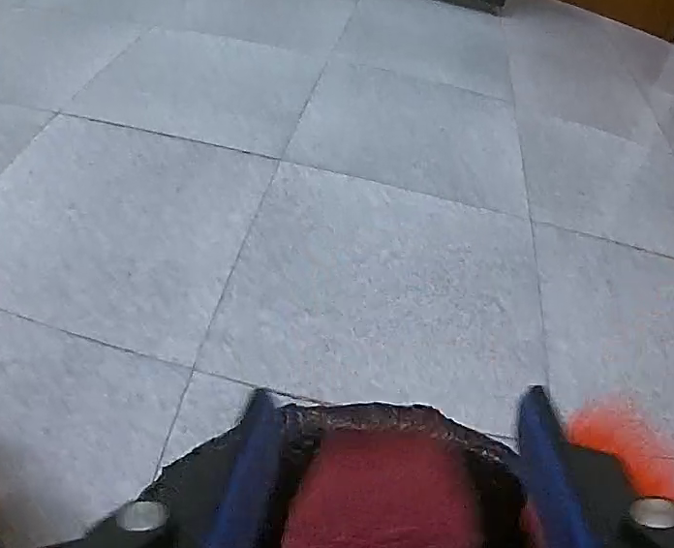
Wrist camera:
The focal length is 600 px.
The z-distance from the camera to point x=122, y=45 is 1316 millimetres.
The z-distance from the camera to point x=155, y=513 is 76 millimetres.
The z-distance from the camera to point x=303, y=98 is 1245 millimetres.
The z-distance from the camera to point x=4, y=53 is 1230 millimetres.
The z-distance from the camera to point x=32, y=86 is 1146 millimetres.
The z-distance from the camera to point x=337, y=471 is 102 millimetres.
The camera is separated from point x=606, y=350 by 863 millimetres.
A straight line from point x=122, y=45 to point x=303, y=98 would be 497 millimetres long.
